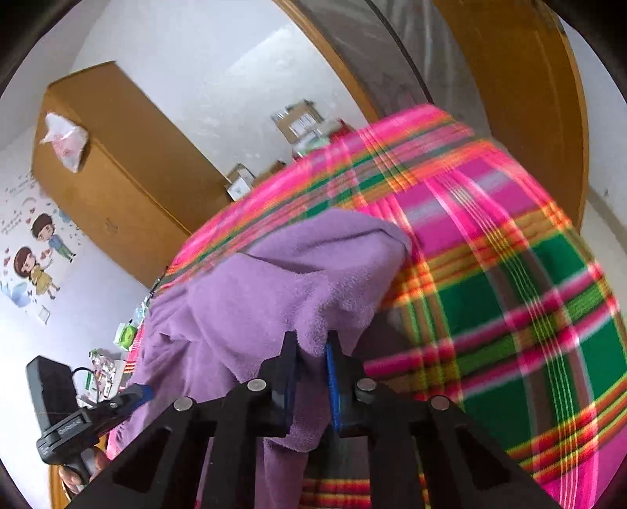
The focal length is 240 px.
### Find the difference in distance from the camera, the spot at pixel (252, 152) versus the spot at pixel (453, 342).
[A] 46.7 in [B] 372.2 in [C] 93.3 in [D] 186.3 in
[A]

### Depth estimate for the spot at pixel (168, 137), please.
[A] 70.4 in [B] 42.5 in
[B]

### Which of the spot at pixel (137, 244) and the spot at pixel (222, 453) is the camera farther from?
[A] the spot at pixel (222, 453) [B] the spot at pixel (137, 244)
[B]

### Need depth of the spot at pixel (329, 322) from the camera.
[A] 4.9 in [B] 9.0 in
[A]

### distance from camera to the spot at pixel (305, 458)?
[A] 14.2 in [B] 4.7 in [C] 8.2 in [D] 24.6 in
[B]

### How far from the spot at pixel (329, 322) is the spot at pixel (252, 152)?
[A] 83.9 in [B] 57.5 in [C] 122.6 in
[B]

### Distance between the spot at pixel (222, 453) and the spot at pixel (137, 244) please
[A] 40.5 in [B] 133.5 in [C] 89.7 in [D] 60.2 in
[D]

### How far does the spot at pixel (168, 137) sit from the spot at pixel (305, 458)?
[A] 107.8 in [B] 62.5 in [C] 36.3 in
[B]

